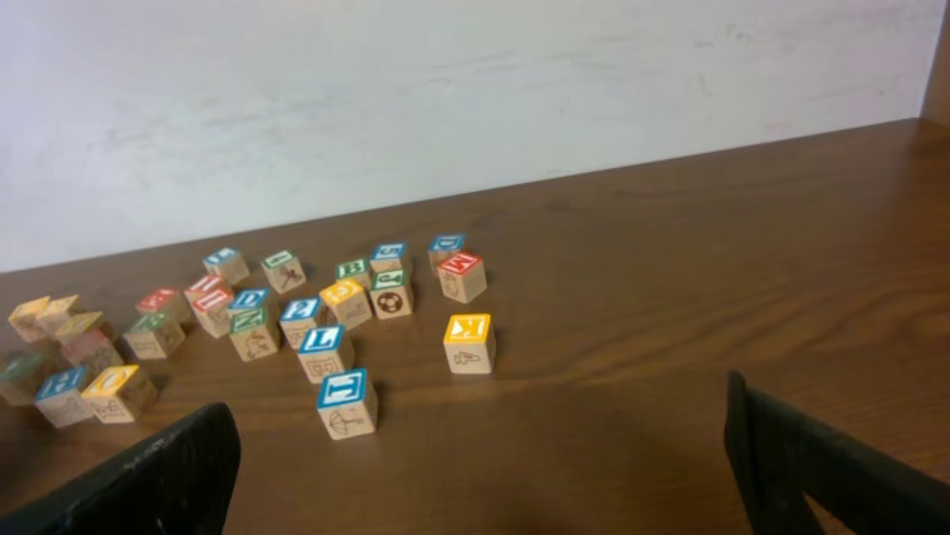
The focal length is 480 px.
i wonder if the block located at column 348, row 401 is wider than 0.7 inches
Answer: Yes.
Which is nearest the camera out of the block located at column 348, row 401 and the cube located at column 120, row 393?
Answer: block
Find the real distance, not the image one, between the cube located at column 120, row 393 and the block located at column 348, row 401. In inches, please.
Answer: 7.4
